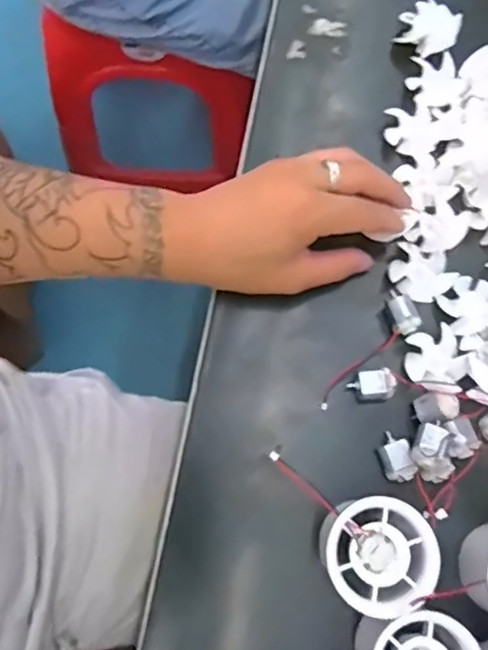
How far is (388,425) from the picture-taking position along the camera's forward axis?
37.5cm

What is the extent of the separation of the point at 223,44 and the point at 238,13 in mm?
40

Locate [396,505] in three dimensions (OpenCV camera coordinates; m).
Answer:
(0.081, 0.096, 0.322)

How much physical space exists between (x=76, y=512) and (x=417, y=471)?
27.1 cm

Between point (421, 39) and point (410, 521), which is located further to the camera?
point (421, 39)

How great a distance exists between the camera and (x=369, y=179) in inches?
14.31

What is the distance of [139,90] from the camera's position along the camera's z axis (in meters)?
1.12

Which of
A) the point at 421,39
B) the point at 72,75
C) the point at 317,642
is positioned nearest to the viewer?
the point at 317,642

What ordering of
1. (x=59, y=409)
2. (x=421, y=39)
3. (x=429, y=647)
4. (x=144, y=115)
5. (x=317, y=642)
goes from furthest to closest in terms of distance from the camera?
(x=144, y=115)
(x=59, y=409)
(x=421, y=39)
(x=317, y=642)
(x=429, y=647)

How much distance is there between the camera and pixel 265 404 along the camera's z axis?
0.39 meters

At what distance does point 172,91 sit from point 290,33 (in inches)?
29.33

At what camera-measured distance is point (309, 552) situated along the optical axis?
1.177 ft

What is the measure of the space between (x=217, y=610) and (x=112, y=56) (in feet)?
2.37

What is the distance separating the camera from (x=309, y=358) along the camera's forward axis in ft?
1.30

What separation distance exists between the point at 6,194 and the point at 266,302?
17.3 cm

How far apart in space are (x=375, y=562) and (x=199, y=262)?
0.626 ft

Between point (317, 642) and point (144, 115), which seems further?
point (144, 115)

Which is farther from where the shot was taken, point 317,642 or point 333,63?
point 333,63

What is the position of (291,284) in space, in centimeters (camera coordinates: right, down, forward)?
(2.9, -2.5, 37.2)

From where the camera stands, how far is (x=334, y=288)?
40.3 cm

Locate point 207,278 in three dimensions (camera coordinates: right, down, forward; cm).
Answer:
(-2.2, -2.9, 35.9)

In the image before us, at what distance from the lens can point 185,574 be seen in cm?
35.7

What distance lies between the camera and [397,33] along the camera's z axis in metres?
0.44
